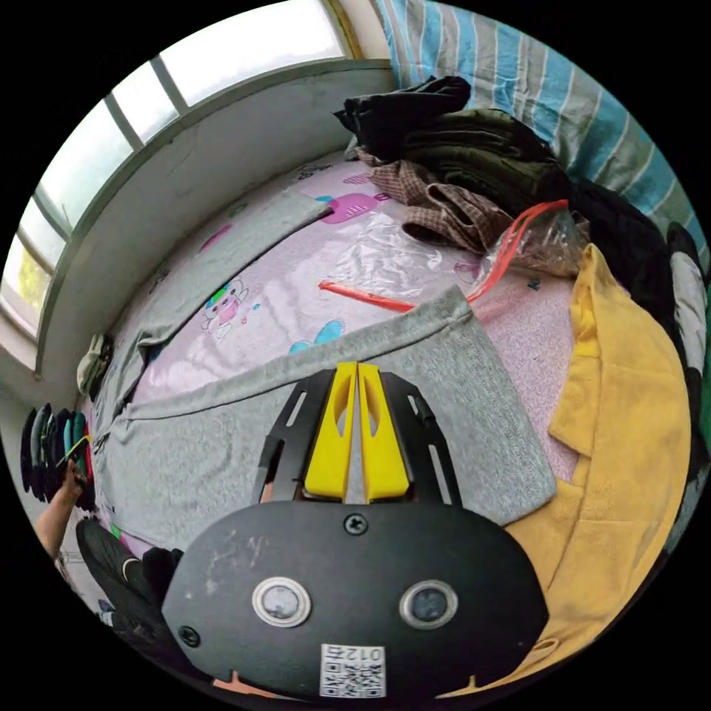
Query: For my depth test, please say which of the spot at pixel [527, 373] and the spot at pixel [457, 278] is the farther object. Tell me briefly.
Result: The spot at pixel [457, 278], by depth.
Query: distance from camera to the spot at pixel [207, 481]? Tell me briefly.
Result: Roughly 22.6 cm from the viewpoint.
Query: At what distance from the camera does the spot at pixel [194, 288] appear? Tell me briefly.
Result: Depth: 42.4 cm.
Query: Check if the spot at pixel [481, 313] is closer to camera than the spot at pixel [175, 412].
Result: yes
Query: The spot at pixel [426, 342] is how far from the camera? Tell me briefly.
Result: Looks like 23.0 cm.
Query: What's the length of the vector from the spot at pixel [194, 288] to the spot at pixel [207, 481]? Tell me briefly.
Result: Somewhere around 46.3 cm.
